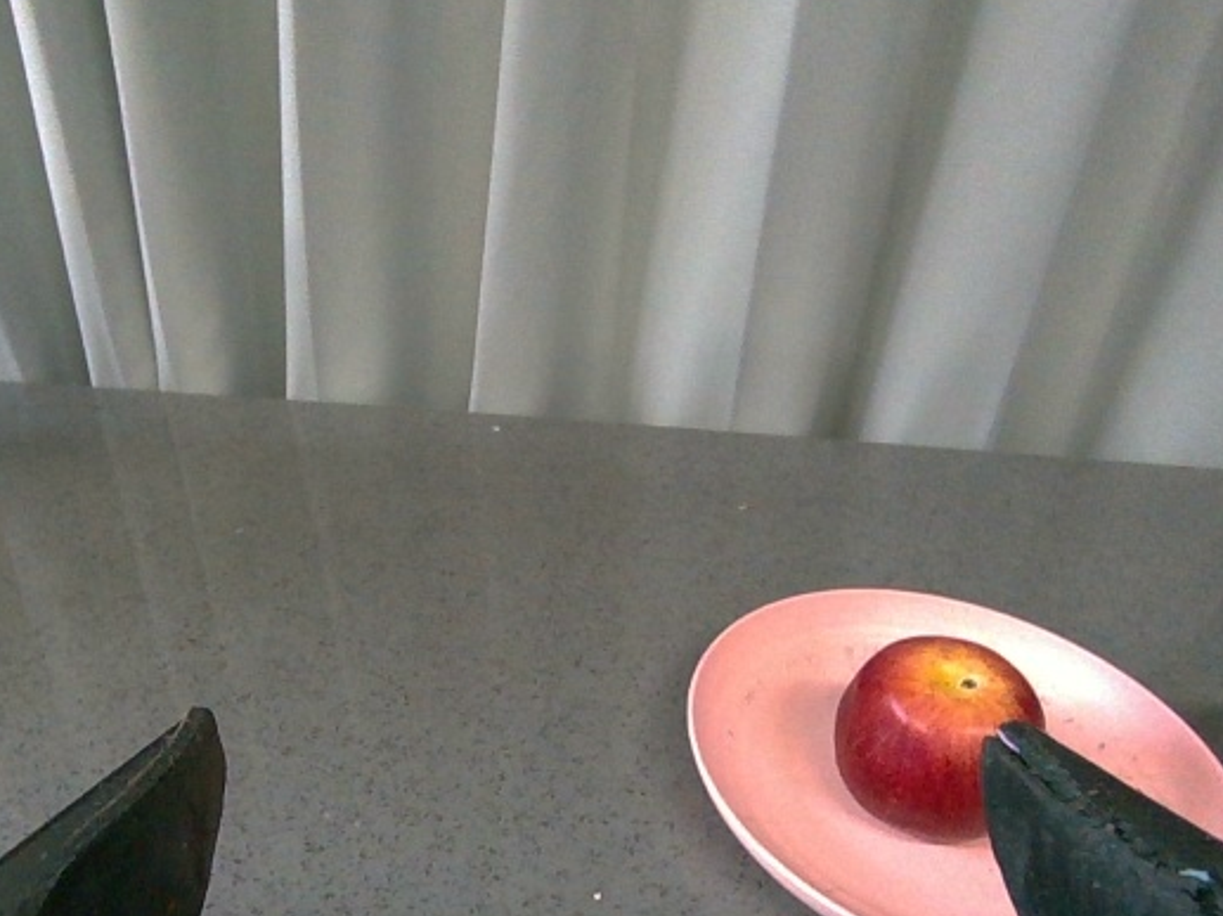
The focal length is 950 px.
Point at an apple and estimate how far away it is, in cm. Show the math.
Position in the image: (921, 704)
Edges: (882, 820), (980, 644)
Apparent size = √((980 - 882)² + (820 - 644)²) = 201 px
True size ≈ 8.1 cm
Depth = focal length · true size / apparent size = 950 · 8.1 / 201 = 38.3 cm
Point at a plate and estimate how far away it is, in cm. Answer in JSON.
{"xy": [822, 862], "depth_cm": 37.6}
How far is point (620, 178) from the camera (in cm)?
66.2
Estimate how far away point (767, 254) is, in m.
0.655
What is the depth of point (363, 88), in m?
0.630
